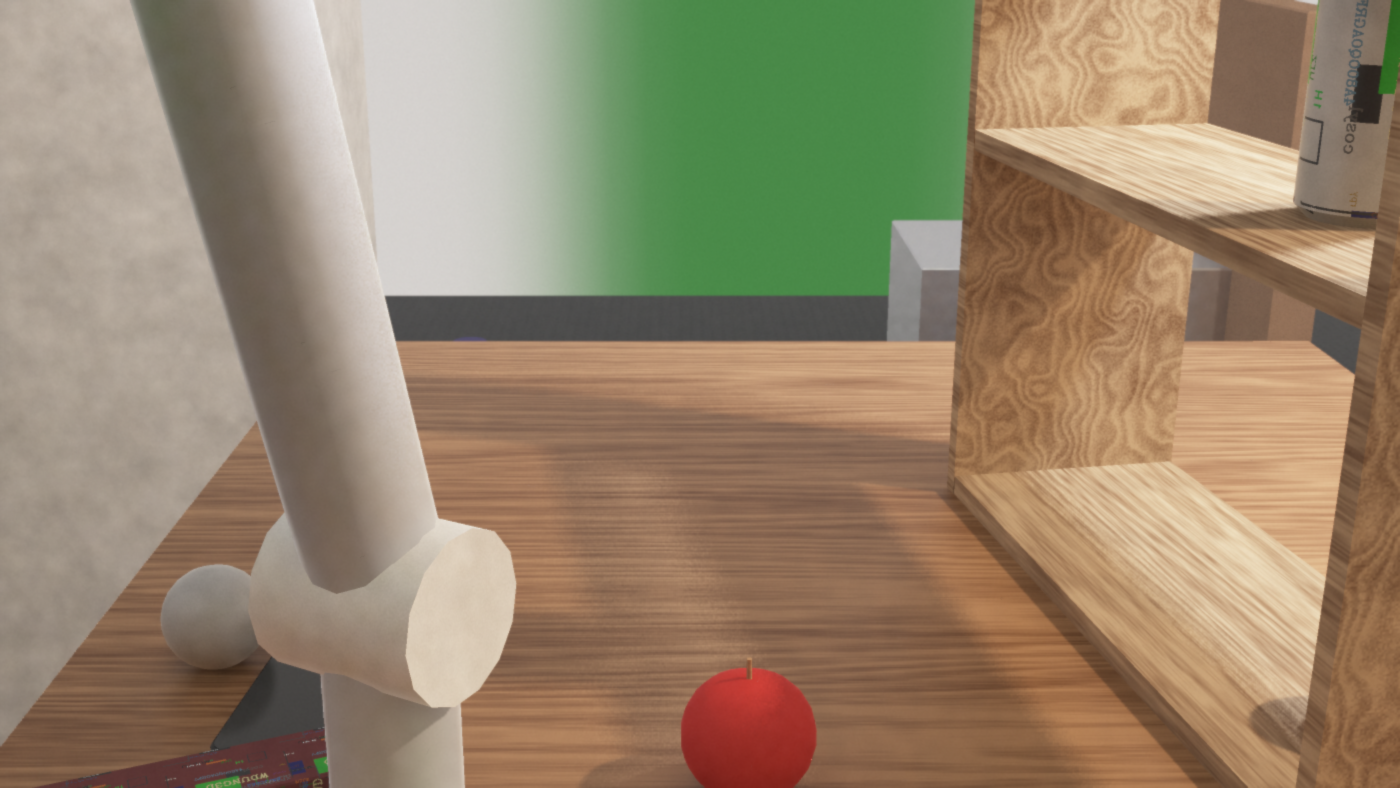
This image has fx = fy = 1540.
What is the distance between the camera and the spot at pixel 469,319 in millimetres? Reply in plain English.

Its depth is about 5024 millimeters.

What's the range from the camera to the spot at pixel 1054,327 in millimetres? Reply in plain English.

Approximately 1067 millimeters.

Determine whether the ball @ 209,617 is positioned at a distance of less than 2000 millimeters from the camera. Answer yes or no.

yes

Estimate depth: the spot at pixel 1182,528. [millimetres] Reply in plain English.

I'd say 1001 millimeters.

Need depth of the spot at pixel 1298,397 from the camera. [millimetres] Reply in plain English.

Depth: 1300 millimeters.

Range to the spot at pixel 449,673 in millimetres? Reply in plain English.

It's roughly 567 millimeters from the lens.

